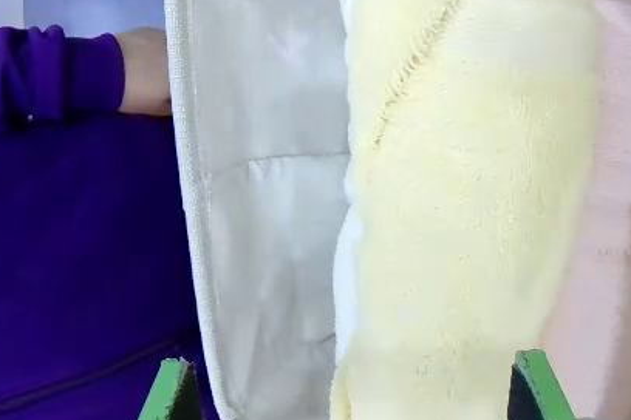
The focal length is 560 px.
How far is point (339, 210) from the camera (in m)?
0.325
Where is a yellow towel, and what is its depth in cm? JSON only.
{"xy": [474, 65], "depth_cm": 14.4}
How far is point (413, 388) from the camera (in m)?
0.177
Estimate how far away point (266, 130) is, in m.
0.279
